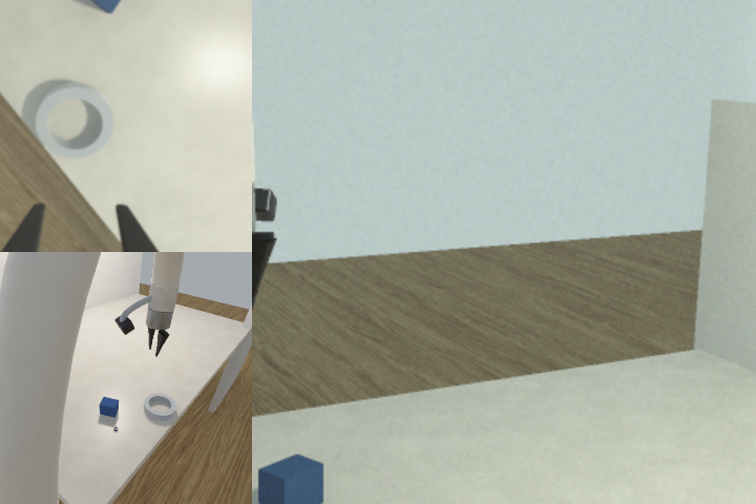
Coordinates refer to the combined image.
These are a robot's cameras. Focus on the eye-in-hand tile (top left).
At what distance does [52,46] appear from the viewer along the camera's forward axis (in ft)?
0.889

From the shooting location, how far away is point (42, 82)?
0.286m

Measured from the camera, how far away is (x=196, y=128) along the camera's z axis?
367 millimetres

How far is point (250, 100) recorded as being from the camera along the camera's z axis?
363mm

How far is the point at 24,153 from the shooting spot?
115.3 centimetres

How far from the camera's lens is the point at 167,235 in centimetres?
47.0

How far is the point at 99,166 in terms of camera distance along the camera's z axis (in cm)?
36.3
